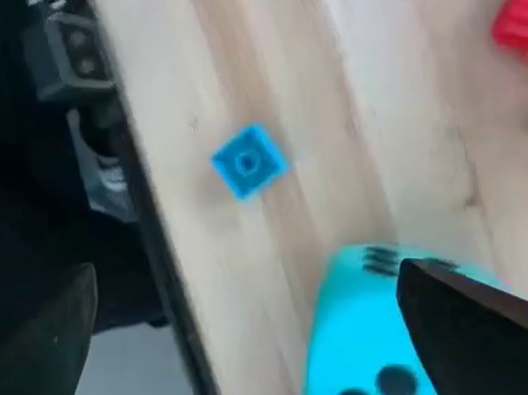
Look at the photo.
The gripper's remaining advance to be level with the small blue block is 161 mm.
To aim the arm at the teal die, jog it 61 mm to the right and 60 mm down.
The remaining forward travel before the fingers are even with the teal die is 62 mm.
